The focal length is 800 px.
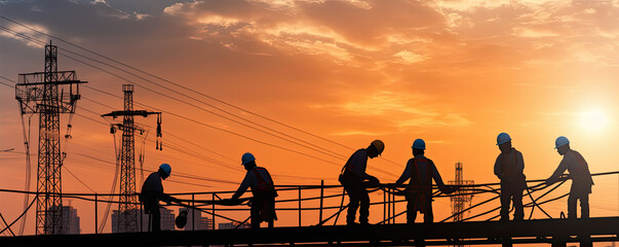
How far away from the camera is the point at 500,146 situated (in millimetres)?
19578

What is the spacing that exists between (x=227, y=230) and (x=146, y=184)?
2.59 metres

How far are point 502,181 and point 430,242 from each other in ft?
10.2

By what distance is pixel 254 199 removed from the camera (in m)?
21.1

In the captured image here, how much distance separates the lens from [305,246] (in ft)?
72.9

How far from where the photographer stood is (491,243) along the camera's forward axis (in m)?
21.8

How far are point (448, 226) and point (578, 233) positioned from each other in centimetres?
329

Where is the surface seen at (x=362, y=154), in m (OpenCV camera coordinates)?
(1.31, 0.77, 19.64)

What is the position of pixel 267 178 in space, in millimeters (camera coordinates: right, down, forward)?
(-1092, 1425, 20781)

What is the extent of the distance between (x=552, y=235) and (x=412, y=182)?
13.5 feet

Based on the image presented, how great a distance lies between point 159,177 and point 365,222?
18.8 feet

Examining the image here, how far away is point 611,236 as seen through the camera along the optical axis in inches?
856

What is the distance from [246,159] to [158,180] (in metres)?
2.72

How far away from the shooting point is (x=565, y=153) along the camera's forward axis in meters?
19.8

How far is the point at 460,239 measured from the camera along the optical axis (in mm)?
22172

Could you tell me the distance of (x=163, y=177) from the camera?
21656mm

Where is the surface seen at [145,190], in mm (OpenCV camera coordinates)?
(-4442, 1818, 21656)

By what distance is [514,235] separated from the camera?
20.8 metres
